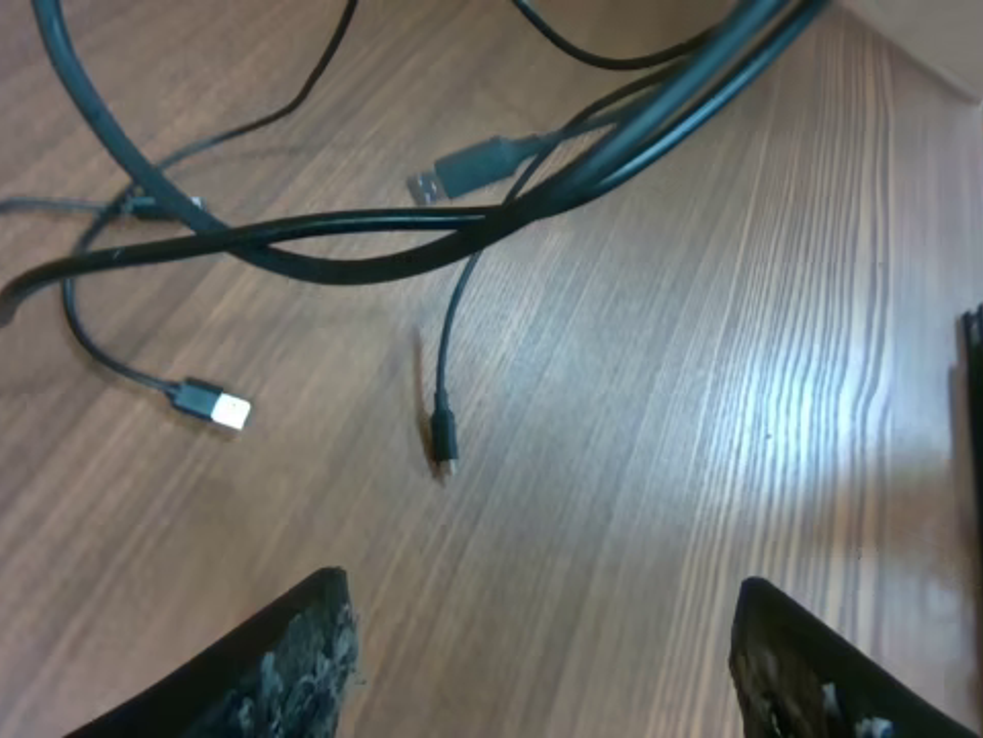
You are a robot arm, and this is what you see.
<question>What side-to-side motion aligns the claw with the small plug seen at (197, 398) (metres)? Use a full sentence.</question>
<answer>Laterally, the small plug seen at (197, 398) lies away from the gripper tips by 0.153 meters to the left.</answer>
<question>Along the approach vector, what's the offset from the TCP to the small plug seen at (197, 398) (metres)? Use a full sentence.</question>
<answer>Moving straight along its axis, the tool tip reaches the level of the small plug seen at (197, 398) after 0.180 meters.</answer>
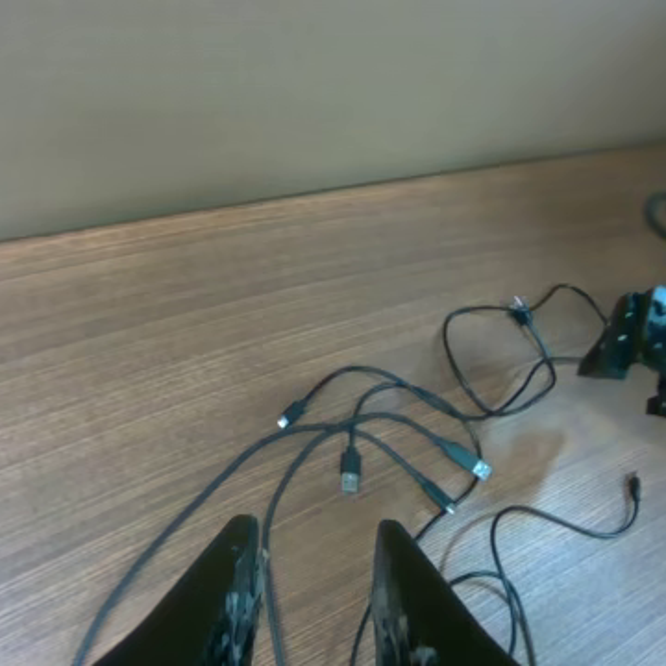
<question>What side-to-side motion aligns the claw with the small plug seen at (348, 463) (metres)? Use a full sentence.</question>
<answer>Laterally, the small plug seen at (348, 463) lies away from the gripper tips by 0.020 meters to the right.</answer>
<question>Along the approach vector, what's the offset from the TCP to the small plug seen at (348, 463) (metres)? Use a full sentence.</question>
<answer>Moving straight along its axis, the tool tip reaches the level of the small plug seen at (348, 463) after 0.299 meters.</answer>
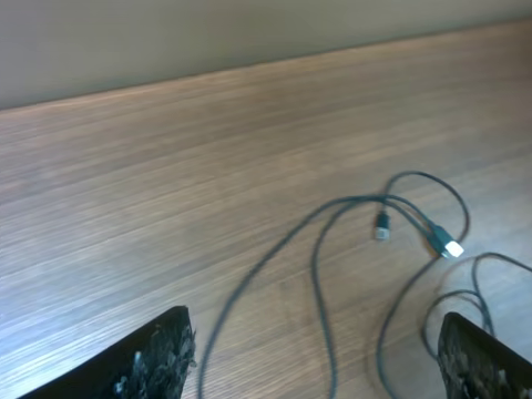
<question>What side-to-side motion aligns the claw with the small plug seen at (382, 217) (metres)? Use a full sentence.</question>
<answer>Laterally, the small plug seen at (382, 217) lies away from the gripper tips by 0.075 meters to the right.</answer>
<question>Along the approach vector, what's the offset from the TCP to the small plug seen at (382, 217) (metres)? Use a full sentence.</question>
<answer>Moving straight along its axis, the tool tip reaches the level of the small plug seen at (382, 217) after 0.310 meters.</answer>
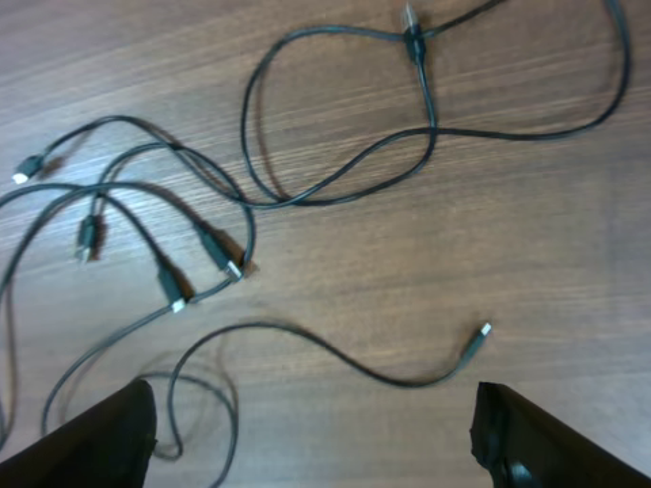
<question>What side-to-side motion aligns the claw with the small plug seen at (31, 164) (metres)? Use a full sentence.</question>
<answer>Laterally, the small plug seen at (31, 164) lies away from the gripper tips by 0.209 meters to the left.</answer>
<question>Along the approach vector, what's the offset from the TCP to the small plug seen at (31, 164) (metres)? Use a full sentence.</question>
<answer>Moving straight along its axis, the tool tip reaches the level of the small plug seen at (31, 164) after 0.234 meters.</answer>
